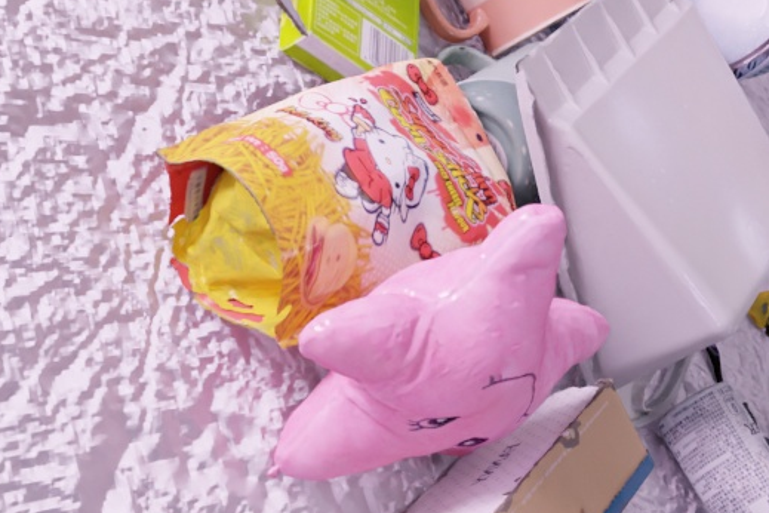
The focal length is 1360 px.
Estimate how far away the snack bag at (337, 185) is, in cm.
68.4
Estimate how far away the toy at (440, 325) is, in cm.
65.2
